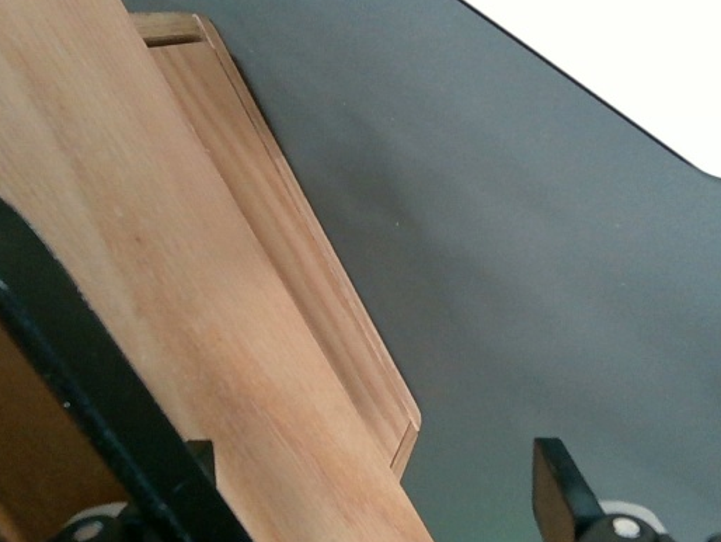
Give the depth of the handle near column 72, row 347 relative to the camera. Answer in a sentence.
The distance from the camera to the handle near column 72, row 347 is 9.8 centimetres.
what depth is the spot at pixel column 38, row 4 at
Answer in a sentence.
The distance between the lens and the spot at pixel column 38, row 4 is 15.9 centimetres.
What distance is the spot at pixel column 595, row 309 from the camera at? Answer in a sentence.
The z-distance from the camera to the spot at pixel column 595, row 309 is 35.1 centimetres.
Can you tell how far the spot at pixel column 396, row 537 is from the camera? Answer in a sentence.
The depth of the spot at pixel column 396, row 537 is 24.0 centimetres.
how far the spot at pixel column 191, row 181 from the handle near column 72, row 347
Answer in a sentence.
In the real scene, the spot at pixel column 191, row 181 and the handle near column 72, row 347 are separated by 10.5 centimetres, point to point.
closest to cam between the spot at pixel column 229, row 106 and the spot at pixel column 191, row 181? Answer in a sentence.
In the depth comparison of the spot at pixel column 229, row 106 and the spot at pixel column 191, row 181, the closer one is the spot at pixel column 191, row 181.
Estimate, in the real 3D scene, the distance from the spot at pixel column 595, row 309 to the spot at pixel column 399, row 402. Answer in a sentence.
Between the spot at pixel column 595, row 309 and the spot at pixel column 399, row 402, the distance is 16.3 centimetres.
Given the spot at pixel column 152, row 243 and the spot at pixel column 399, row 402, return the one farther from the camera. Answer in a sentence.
When the spot at pixel column 152, row 243 and the spot at pixel column 399, row 402 are compared by camera distance, the farther is the spot at pixel column 399, row 402.
